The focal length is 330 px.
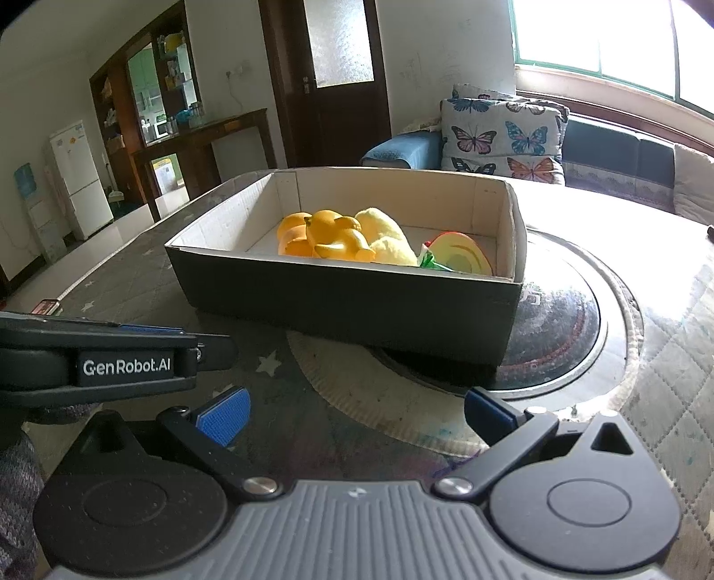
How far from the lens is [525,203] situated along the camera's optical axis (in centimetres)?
41.4

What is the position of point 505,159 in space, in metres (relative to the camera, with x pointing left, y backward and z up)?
(-0.681, -1.302, 0.686)

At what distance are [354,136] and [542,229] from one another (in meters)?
2.167

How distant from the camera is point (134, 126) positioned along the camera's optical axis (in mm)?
3221

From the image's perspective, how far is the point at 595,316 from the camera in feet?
0.763

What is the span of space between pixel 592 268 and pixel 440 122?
1.572 metres

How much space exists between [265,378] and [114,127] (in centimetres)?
503.2

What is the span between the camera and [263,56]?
1.855 m

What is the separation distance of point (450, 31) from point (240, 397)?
2068mm

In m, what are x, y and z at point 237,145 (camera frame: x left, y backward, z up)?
(1.002, -2.450, 1.392)

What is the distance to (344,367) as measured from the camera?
0.228 m

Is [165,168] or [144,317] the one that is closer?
[144,317]

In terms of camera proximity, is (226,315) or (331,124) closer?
(226,315)

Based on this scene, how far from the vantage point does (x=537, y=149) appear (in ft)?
4.031

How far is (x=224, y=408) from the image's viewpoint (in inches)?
3.98

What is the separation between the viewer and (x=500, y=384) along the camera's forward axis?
0.657 ft

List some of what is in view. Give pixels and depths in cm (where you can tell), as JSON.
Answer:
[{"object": "round glass turntable", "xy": [567, 325]}, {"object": "rainbow-striped toy", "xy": [459, 254], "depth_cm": 24.9}]

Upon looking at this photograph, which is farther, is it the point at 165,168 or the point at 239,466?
the point at 165,168
